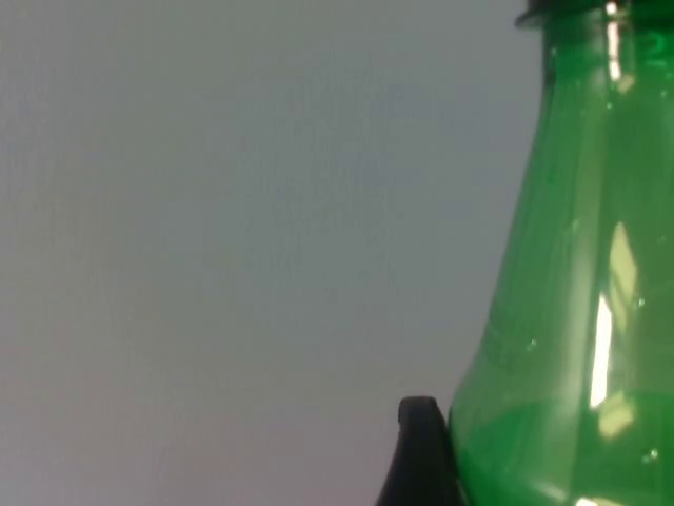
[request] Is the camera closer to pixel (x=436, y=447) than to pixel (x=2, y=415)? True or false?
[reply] true
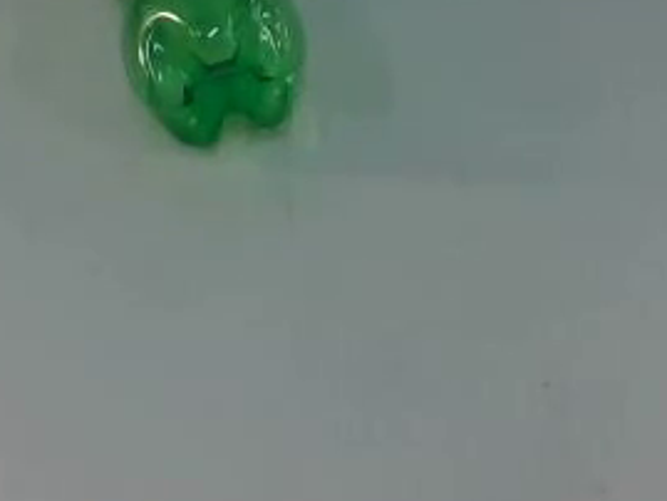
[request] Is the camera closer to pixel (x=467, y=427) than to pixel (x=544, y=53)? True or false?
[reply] true
